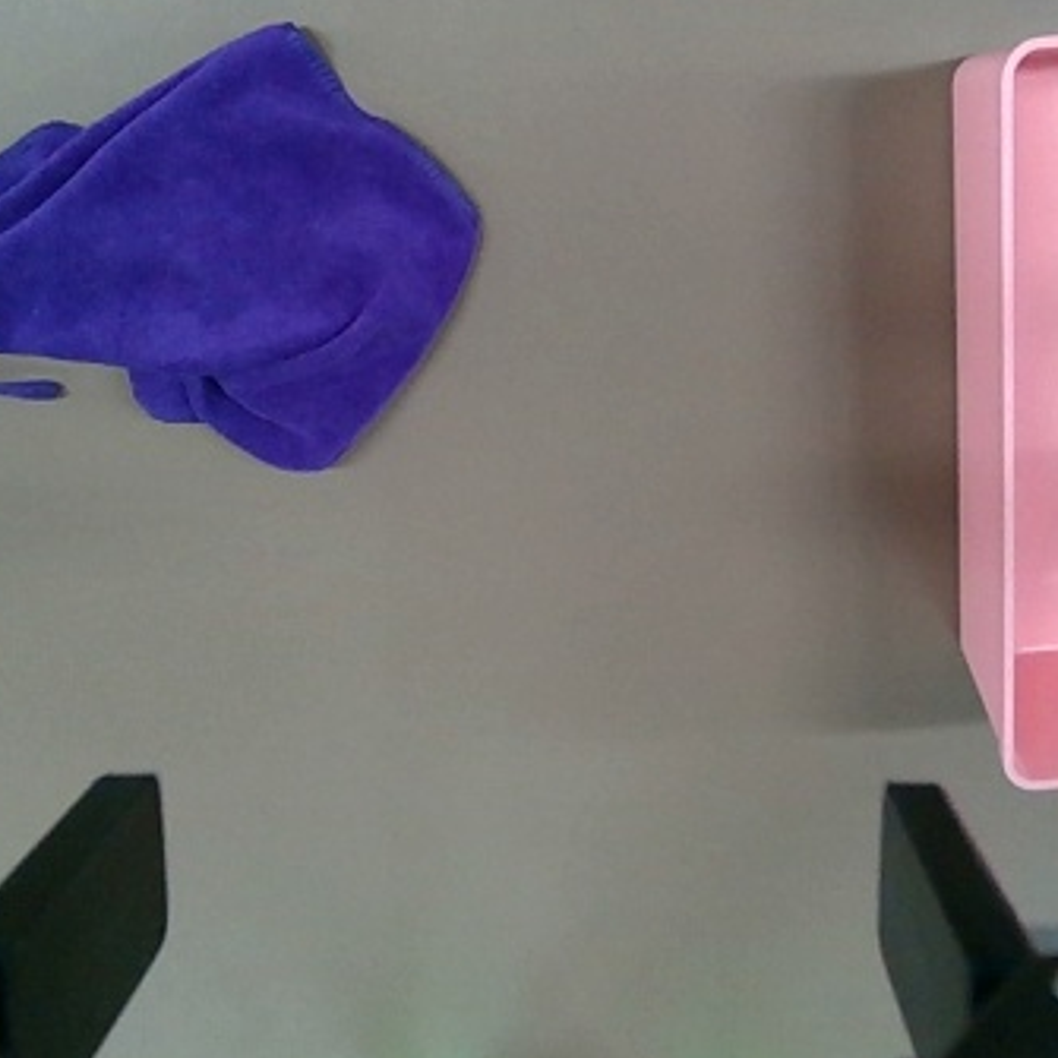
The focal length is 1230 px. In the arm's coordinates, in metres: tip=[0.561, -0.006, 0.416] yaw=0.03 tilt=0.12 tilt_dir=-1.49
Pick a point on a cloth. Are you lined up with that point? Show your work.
Cloth: at (200, 247)
Where the gripper would land: (579, 279)
Gap right in the picture ~ -0.172 m
Gap up in the picture ~ 0.019 m
Picture right, in the arm's axes = (cos(yaw), sin(yaw)) = (cos(0.03), sin(0.03)) = (1.000, 0.030)
Picture up, in the arm's axes = (-sin(yaw), cos(yaw)) = (-0.030, 1.000)
Move = gap right * picture right + gap up * picture up = -0.172 * (1.000, 0.030) + 0.019 * (-0.030, 1.000) = (-0.173, 0.014) m
Target = tip + move = (0.561, -0.006) + (-0.173, 0.014) = (0.388, 0.008) m
Distance to move = sqrt((-0.173)**2 + 0.014**2) = 0.174 m
Lined up (within 0.02 m)? 0.174 >= 0.02, so no
